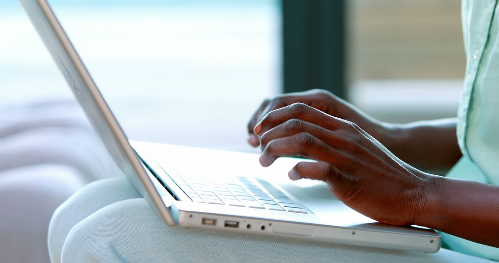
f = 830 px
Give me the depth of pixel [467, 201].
About 24.3in.
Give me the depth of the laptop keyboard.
About 26.0in.
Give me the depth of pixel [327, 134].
About 23.5in.
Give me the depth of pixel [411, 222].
About 24.3in.
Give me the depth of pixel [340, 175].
About 23.2in.
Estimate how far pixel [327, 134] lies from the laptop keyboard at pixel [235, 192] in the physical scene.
About 4.1in.
